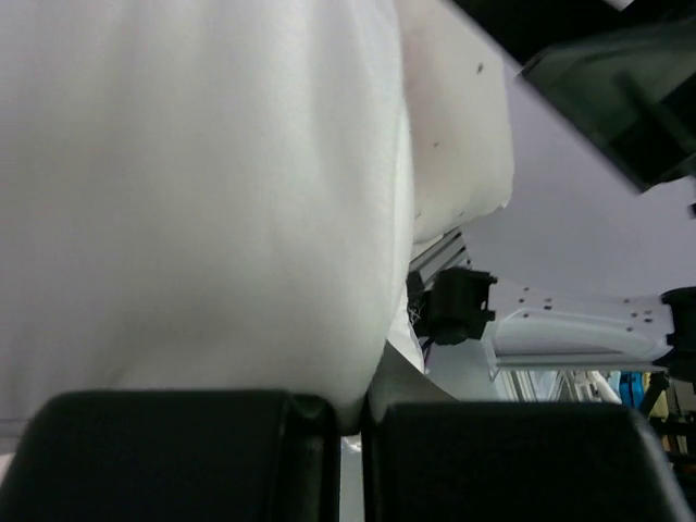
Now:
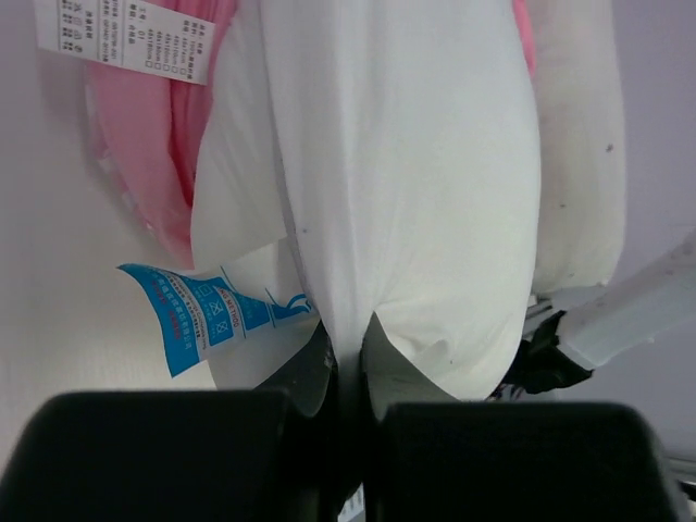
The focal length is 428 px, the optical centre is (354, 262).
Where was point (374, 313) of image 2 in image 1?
moved
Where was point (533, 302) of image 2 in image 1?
[439, 236]
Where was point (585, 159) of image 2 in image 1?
[454, 86]
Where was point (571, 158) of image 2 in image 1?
[438, 88]
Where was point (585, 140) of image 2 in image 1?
[450, 65]
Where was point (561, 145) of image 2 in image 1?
[425, 76]
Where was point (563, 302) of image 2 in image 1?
[471, 226]
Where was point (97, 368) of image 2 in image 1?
out of view
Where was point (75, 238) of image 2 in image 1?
out of view
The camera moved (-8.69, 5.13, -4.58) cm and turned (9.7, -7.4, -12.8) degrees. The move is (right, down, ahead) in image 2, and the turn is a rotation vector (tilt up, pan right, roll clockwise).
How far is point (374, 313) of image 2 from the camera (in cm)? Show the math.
Same point in image 1: it moved, so can't triangulate
Depth by eye ≈ 13.1 cm
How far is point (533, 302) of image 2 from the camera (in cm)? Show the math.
Same point in image 1: (439, 236)
Lens distortion: small
Corrected for the turn = (439, 236) rotated by (-9.7, 7.4, 12.8) degrees = (494, 335)
Shift in x = 494 - 533 = -39 px
Pixels from centre = 494 - 354 = 140 px
Depth = (focal length × move right - pixels from centre × move ahead) / shift = (428 × (-8.69) - 140 × (-4.58)) / (-39) = (-3719.32 - (-641.2)) / (-39) = -3078.12 / (-39) = 78.9 cm
